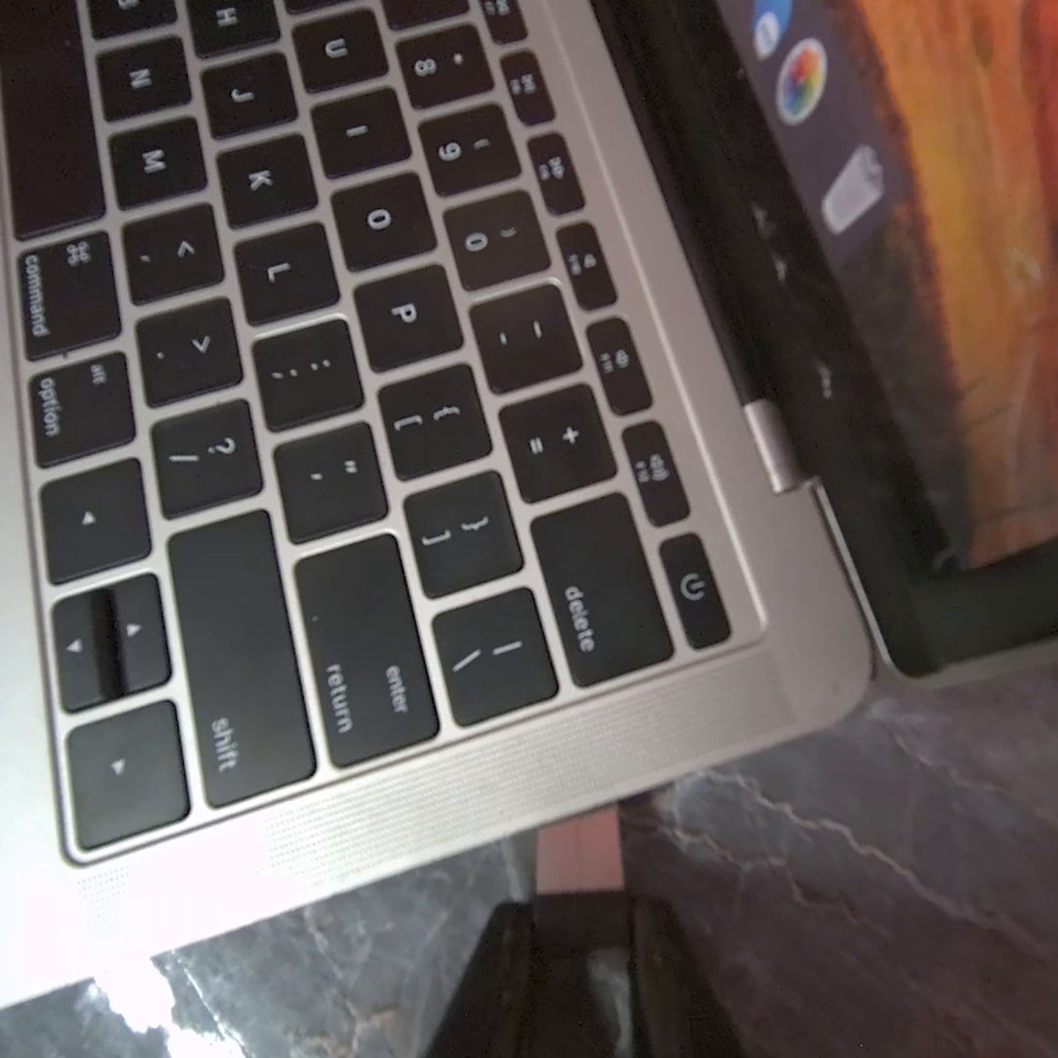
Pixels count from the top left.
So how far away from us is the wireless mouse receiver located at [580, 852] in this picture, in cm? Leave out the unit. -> 9
